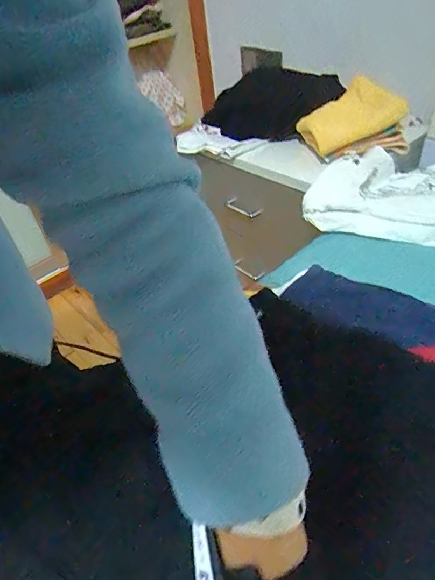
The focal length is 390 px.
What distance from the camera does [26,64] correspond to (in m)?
0.184

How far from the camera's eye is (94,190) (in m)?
0.205

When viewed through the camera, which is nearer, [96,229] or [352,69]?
[96,229]

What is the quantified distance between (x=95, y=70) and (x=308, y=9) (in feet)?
3.666

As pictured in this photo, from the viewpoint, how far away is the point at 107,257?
0.216 meters

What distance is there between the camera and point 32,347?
17.56 inches

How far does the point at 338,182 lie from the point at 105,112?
709 millimetres

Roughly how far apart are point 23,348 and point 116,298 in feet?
0.908

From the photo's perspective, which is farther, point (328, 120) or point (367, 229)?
point (328, 120)

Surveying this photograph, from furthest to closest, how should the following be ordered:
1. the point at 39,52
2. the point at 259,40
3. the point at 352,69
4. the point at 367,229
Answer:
1. the point at 259,40
2. the point at 352,69
3. the point at 367,229
4. the point at 39,52

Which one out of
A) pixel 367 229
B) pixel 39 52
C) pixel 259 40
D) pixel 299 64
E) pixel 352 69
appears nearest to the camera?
pixel 39 52

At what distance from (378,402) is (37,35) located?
1.141ft

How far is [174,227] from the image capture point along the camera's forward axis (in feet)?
0.679

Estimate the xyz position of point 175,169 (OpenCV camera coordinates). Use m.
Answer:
(-0.022, -0.062, 0.201)

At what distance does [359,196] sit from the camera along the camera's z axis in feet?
2.498

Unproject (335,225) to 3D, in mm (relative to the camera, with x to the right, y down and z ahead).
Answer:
(215, -117, 708)

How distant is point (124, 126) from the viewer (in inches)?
7.37

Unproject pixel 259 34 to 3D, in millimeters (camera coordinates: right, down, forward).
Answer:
(126, -774, 1177)

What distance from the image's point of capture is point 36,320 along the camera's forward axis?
46.4 cm

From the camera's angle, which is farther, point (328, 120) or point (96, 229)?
point (328, 120)

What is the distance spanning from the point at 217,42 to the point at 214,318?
1426mm

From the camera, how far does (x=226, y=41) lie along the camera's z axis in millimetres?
1310

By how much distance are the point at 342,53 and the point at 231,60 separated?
0.533 m
